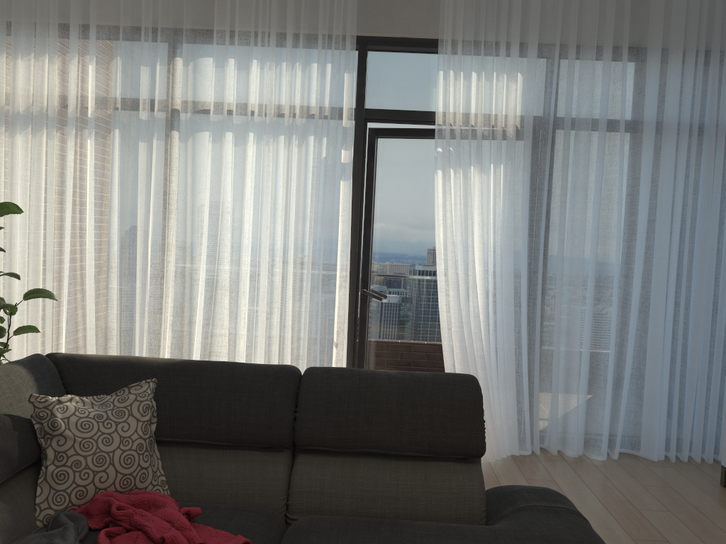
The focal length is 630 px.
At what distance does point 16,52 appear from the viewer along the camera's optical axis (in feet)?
12.1

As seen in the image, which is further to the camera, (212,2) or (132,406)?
(212,2)

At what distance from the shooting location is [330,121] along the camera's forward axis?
3.67m

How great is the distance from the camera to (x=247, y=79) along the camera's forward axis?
3.69 meters

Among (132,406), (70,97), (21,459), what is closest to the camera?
(21,459)

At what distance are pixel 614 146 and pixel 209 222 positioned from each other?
95.4 inches

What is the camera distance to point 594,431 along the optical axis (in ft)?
12.2

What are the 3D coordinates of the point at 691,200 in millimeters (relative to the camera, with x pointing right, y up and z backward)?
(1915, 415, -3665)

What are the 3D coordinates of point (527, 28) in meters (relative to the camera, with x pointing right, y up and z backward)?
(0.95, 1.41, -3.63)

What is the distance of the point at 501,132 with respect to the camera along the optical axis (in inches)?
143

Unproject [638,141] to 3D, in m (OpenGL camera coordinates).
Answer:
(1.62, 0.77, -3.71)

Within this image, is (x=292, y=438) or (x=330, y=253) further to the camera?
(x=330, y=253)

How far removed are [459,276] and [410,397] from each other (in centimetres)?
156

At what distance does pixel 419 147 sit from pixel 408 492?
8.50ft

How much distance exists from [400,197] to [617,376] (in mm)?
1745

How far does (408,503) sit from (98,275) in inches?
102

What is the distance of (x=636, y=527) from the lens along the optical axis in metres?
2.85

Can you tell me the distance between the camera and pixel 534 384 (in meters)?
3.71

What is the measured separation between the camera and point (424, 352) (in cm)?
416

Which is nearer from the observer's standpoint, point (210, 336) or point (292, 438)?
point (292, 438)

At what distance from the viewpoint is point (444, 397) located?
7.13 feet

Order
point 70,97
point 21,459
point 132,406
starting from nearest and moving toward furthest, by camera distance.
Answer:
point 21,459, point 132,406, point 70,97

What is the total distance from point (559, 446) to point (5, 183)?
12.2 ft
